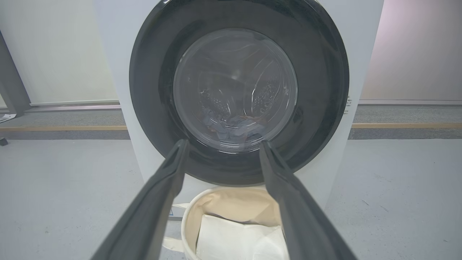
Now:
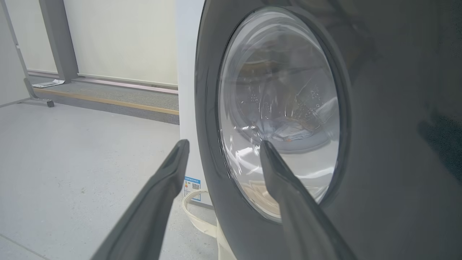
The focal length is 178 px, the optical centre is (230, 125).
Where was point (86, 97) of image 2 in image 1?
[41, 128]
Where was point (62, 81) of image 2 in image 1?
[14, 114]
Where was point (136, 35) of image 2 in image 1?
[85, 54]
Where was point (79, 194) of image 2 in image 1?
[43, 234]
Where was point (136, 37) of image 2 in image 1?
[86, 56]
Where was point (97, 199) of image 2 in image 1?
[63, 236]
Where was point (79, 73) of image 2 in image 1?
[31, 103]
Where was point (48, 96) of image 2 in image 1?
[1, 134]
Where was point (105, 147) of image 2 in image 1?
[67, 178]
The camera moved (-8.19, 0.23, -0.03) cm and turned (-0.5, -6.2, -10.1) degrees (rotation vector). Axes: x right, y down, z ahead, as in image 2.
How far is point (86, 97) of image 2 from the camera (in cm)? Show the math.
Same point in image 1: (41, 128)
Lens distortion: too large to triangulate
Estimated depth ≈ 146.1 cm
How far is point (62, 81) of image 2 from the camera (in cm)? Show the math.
Same point in image 1: (14, 114)
Lens distortion: too large to triangulate
Estimated depth ≈ 162.3 cm
